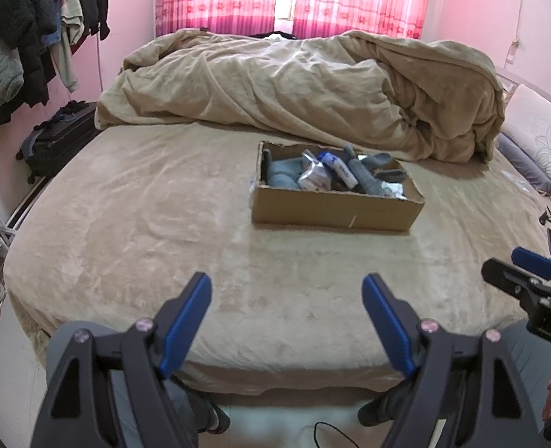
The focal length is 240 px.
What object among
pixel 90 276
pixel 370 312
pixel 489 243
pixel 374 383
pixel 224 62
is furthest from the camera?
pixel 224 62

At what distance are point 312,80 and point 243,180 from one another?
0.976 feet

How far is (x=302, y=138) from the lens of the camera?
54.9 centimetres

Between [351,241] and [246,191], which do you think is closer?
[351,241]

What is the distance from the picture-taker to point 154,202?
354mm

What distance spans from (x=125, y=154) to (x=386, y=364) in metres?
0.614

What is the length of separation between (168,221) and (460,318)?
461 millimetres

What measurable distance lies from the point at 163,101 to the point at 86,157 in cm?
24.7

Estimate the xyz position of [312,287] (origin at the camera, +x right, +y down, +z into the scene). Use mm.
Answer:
(45, 78, 287)

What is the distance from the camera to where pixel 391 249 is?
33.4 centimetres

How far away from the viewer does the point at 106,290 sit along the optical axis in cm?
24.8

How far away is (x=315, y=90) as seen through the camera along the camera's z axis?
1.585 ft

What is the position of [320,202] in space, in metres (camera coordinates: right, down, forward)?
(0.059, -0.028, 0.309)

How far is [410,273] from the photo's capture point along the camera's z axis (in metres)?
0.308

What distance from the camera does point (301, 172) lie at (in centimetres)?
36.8

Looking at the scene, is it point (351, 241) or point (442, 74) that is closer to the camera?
point (351, 241)

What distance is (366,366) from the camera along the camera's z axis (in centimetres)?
24.8

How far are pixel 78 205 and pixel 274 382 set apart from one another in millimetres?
430

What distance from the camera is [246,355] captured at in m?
0.239

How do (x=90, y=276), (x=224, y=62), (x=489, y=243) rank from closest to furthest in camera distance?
1. (x=90, y=276)
2. (x=489, y=243)
3. (x=224, y=62)

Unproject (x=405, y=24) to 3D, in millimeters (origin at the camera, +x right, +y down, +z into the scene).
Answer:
(1513, -2341, 1774)

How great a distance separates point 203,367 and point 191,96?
56.9 centimetres

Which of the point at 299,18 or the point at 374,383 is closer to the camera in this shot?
the point at 374,383
